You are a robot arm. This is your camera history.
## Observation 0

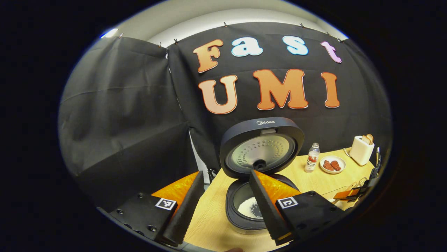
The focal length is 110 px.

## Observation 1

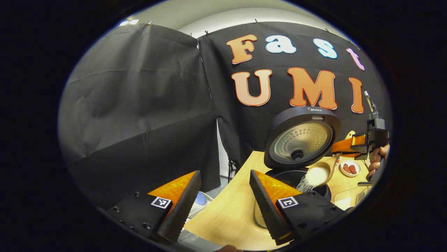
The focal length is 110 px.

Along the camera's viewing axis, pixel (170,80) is 640 mm out.
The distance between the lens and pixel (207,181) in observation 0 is 1339 mm.
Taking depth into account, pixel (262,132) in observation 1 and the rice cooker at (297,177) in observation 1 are 579 mm apart.
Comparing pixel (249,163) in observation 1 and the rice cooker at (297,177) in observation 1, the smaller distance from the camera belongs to the rice cooker at (297,177) in observation 1.
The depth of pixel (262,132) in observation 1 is 868 mm.
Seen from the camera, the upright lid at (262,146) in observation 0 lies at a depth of 275 mm.
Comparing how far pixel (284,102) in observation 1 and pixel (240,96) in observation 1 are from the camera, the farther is pixel (240,96) in observation 1.
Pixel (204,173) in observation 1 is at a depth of 1031 mm.
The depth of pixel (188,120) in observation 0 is 1055 mm.
